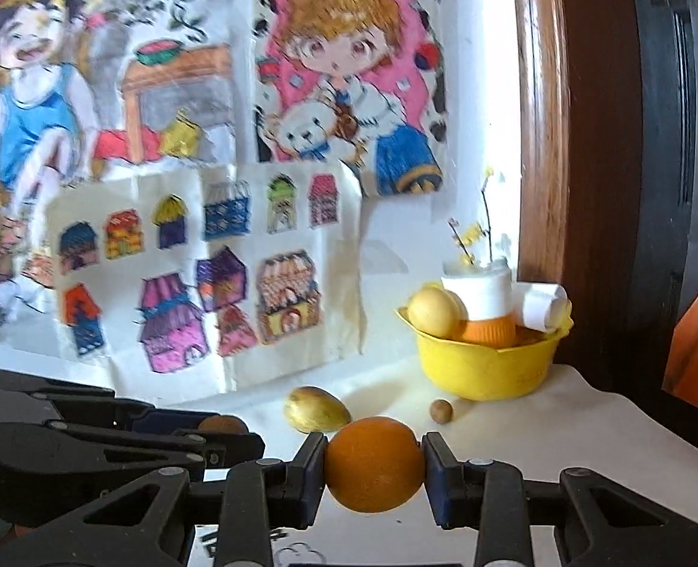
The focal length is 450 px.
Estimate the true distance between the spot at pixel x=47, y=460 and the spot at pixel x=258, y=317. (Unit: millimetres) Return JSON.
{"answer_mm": 411}

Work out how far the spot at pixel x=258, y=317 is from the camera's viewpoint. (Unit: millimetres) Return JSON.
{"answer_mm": 515}

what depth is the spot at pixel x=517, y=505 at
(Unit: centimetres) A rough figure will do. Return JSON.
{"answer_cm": 7}

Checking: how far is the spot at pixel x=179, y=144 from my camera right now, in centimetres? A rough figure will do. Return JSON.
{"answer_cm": 43}

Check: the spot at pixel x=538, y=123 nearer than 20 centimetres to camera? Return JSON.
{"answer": false}

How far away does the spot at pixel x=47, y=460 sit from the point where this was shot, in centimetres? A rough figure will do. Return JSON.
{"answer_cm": 10}

